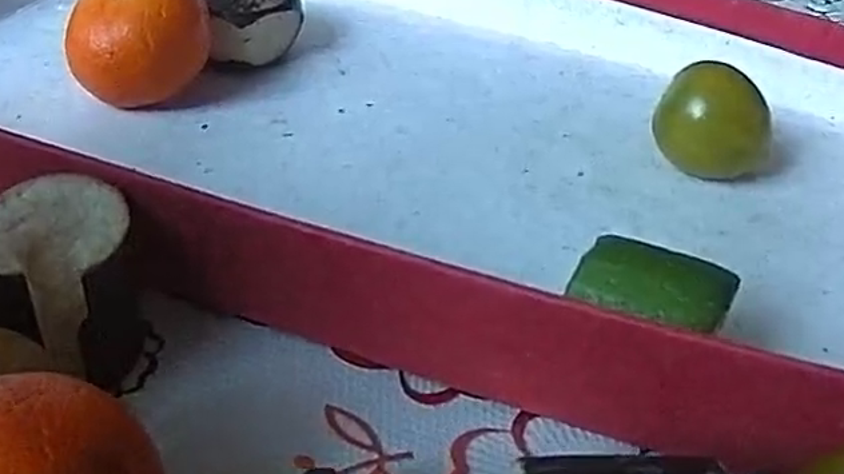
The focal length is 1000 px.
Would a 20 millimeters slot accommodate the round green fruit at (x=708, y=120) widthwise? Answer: No
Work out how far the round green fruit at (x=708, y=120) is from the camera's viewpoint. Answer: ~26.9 centimeters
